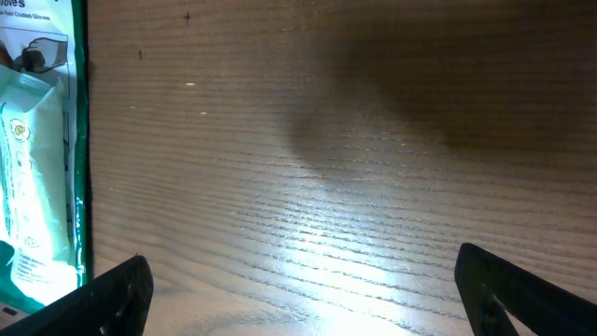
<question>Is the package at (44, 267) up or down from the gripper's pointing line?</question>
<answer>down</answer>
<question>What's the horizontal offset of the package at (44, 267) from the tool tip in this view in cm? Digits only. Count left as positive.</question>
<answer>+18.4</answer>
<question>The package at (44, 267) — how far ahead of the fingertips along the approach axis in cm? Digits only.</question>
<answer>9.5</answer>
